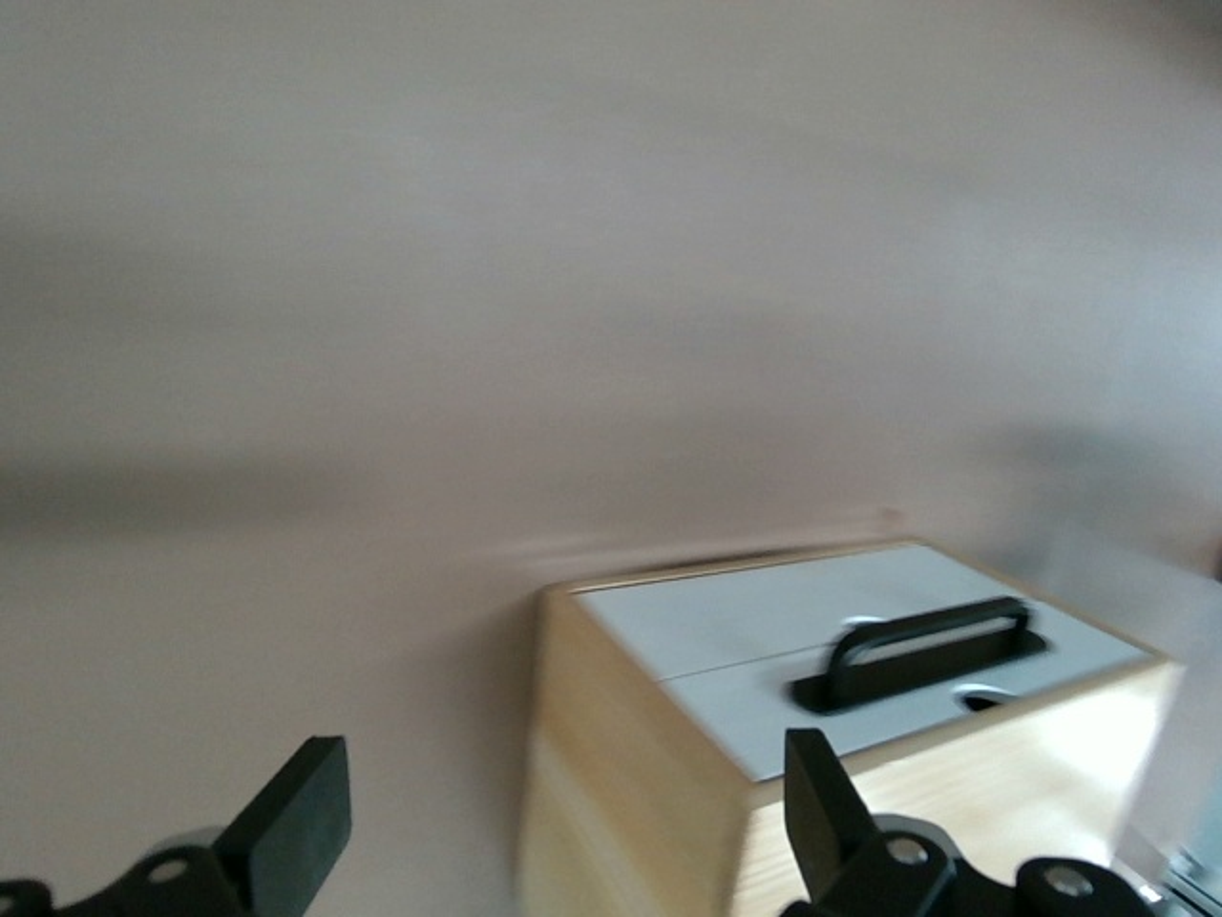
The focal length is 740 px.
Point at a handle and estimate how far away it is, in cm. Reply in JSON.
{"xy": [846, 686], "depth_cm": 36.3}
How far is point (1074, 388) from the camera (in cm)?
66.7
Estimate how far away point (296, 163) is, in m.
0.326
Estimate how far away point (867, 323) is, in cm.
51.8
